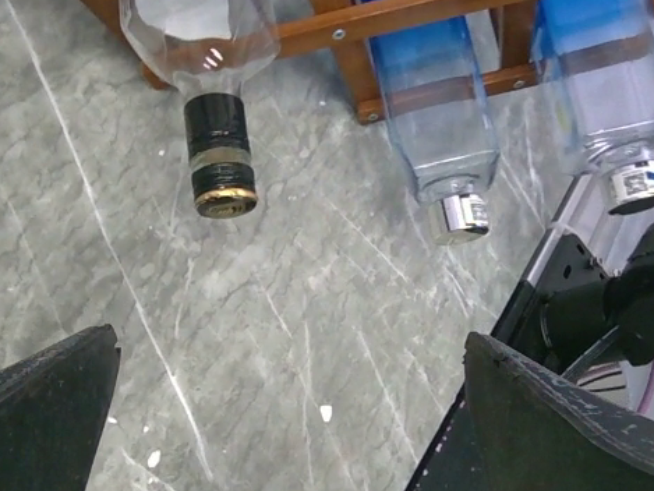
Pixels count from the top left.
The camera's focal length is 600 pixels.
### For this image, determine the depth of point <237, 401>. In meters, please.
0.329 m

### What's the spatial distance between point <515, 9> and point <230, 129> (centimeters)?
20.3 cm

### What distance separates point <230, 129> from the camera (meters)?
0.276 m

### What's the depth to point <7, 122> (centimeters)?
31.0 cm

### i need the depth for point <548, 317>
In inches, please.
18.4 in

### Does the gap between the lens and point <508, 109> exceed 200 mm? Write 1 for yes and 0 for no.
1

